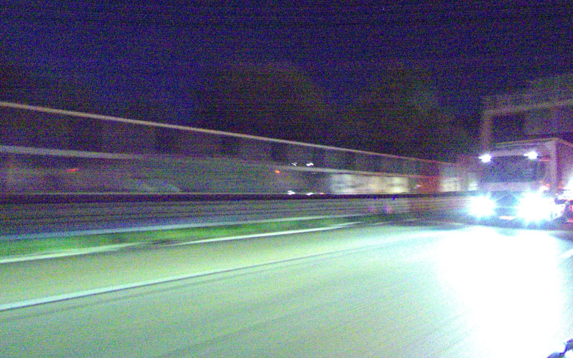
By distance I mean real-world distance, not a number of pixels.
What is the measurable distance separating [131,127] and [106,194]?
85.0 inches

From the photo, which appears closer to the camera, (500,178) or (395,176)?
(500,178)

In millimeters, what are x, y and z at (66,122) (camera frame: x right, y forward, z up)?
(-6111, 9546, 1523)

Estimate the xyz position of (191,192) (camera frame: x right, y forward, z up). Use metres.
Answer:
(-3.31, 12.08, -0.46)

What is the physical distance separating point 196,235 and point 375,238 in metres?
5.49

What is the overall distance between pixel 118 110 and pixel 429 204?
16.6m

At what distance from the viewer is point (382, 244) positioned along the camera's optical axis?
9.89 m

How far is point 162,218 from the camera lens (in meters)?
11.3

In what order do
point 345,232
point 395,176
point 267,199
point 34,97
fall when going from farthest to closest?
point 395,176 → point 267,199 → point 345,232 → point 34,97

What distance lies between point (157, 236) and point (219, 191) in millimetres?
3704

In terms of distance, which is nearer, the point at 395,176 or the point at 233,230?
the point at 233,230

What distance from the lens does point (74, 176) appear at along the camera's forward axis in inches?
380

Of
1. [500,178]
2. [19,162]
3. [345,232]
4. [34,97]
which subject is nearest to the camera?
[19,162]

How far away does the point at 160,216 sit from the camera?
9.53 meters

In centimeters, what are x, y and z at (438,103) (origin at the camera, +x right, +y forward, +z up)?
(1118, 2682, 537)

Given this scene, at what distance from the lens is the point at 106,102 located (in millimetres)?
10494

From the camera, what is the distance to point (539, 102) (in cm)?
2688

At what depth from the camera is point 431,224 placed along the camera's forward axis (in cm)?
1606

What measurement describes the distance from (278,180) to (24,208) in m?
9.25

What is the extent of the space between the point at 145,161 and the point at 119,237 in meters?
2.60

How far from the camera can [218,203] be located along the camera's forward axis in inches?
431

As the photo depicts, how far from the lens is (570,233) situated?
13015mm

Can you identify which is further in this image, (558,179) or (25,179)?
(558,179)
